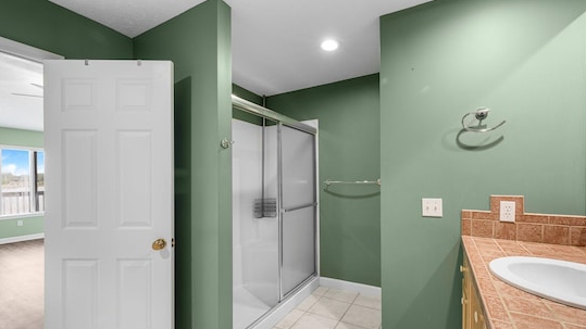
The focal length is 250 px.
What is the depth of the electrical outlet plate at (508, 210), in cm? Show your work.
Edge pixels: (507, 200), (507, 222)
True size ≈ 12.4 cm
Size in pixels = 222 - 200 = 22 px
Distance from the camera = focal length × true size / size in pixels = 250 × 12.4 / 22 = 140.9 cm
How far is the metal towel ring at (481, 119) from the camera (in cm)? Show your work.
Edge pixels: (460, 120), (506, 120)
True size ≈ 26.8 cm
Size in pixels = 506 - 460 = 46 px
Distance from the camera = focal length × true size / size in pixels = 250 × 26.8 / 46 = 145.7 cm
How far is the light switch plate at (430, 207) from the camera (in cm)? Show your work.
Edge pixels: (421, 207), (443, 207)
True size ≈ 13.8 cm
Size in pixels = 443 - 421 = 22 px
Distance from the camera = focal length × true size / size in pixels = 250 × 13.8 / 22 = 156.8 cm
